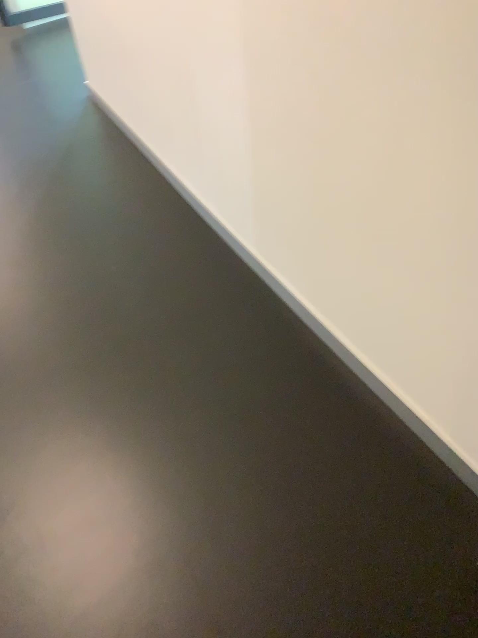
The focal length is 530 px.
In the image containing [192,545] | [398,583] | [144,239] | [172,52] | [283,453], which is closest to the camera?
[398,583]

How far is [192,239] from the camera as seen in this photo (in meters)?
2.31

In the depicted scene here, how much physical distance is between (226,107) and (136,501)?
4.16 feet

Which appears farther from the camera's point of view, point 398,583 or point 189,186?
point 189,186

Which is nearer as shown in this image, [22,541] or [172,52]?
[22,541]

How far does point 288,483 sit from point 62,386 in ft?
2.72

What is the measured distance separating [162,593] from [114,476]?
0.36 m

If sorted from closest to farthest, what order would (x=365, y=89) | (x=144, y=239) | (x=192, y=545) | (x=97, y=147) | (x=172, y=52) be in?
(x=365, y=89) → (x=192, y=545) → (x=172, y=52) → (x=144, y=239) → (x=97, y=147)

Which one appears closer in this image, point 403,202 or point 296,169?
point 403,202

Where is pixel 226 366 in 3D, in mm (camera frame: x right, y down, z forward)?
(-45, 164, 1765)

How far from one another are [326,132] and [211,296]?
860 mm

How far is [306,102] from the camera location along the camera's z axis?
1346 mm

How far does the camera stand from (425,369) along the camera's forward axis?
1.34m

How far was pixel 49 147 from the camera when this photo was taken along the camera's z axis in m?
3.10

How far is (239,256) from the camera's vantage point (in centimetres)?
217

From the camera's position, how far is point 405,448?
148cm

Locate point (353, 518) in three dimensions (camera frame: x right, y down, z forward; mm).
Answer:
(291, 515, 1354)

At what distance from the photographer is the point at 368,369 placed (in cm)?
161

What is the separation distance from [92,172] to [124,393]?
156cm

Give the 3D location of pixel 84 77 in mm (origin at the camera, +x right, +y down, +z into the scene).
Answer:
(-1099, -1697, 3738)

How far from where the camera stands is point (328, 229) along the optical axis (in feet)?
4.91

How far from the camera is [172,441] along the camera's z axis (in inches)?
62.0

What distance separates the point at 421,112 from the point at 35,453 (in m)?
1.38
